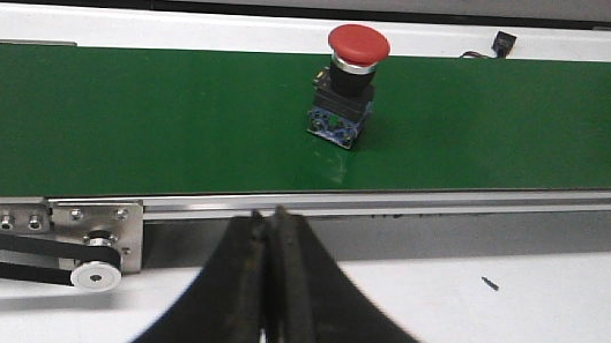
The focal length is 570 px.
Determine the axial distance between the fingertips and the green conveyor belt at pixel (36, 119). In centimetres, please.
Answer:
Estimated 24.9 centimetres.
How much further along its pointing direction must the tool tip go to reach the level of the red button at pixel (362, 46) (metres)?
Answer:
Roughly 0.255 metres ahead of the tips.
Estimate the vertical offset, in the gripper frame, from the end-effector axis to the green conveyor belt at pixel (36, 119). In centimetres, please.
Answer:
The up/down offset of the green conveyor belt at pixel (36, 119) from the tool axis, in the gripper's own frame, is 5.4 centimetres down.
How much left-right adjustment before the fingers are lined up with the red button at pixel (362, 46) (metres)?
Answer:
0.064 metres right, approximately.
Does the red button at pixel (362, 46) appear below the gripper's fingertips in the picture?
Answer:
No.
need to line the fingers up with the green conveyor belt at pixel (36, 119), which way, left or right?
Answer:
For the green conveyor belt at pixel (36, 119), it's left.
